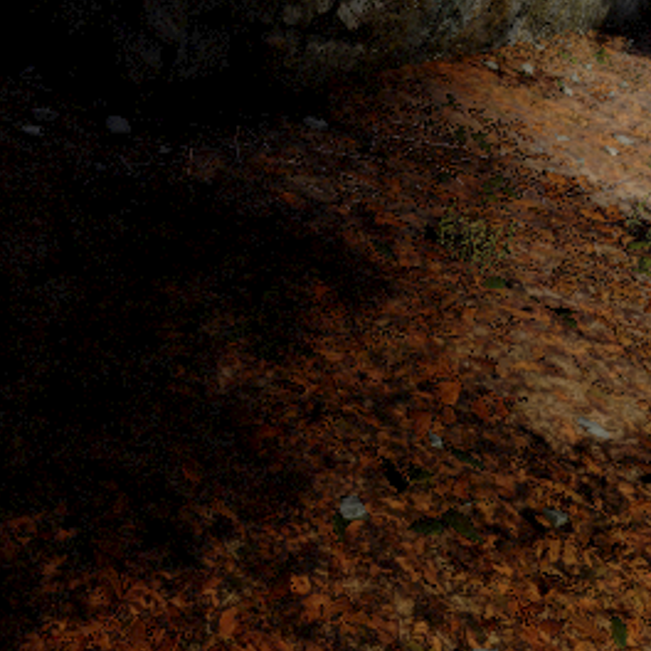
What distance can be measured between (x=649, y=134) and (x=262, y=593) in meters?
4.13

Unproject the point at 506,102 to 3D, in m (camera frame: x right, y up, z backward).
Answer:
(1.03, 1.27, -4.69)

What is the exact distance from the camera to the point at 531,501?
6.34 feet

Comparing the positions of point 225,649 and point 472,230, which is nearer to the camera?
point 225,649

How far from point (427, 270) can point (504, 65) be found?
2.94 m

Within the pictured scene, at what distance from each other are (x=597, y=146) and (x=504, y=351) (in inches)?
98.8

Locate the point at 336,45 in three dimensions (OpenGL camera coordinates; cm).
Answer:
(4, 140, -406)

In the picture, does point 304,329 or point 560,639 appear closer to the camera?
point 560,639

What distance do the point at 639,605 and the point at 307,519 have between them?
29.7 inches

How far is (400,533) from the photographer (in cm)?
172

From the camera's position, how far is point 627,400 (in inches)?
92.7

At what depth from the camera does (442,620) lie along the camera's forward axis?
1559mm

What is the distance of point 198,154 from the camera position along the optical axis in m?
3.20

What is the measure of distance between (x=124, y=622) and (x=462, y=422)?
1.06m

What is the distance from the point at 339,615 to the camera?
1.50 meters

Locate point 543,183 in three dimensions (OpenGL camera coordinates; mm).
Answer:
(983, 638, -3712)

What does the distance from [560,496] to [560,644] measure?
1.39 ft

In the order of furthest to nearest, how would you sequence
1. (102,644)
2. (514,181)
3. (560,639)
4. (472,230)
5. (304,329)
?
(514,181), (472,230), (304,329), (560,639), (102,644)

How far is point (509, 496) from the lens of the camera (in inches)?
75.7

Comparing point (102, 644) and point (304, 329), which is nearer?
point (102, 644)

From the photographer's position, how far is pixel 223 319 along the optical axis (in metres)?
2.23

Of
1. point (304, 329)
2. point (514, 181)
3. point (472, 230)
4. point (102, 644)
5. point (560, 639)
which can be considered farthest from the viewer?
point (514, 181)

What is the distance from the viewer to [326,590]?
5.08 feet
